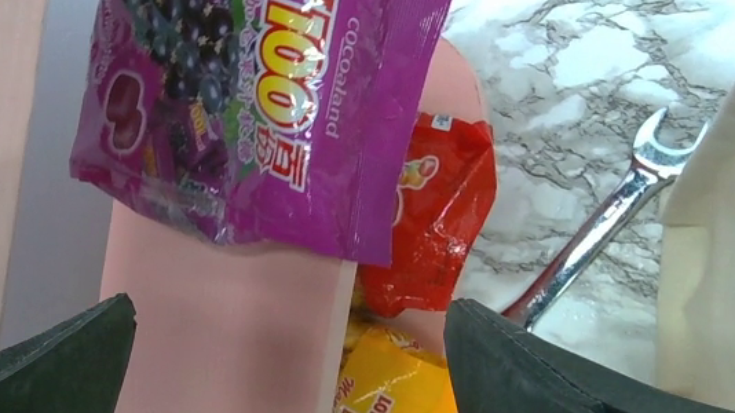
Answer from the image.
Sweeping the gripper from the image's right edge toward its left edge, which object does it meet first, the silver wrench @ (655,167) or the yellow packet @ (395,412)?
the silver wrench
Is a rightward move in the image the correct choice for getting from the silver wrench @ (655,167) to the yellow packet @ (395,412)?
no
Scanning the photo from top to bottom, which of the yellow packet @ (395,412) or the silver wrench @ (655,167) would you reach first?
the silver wrench
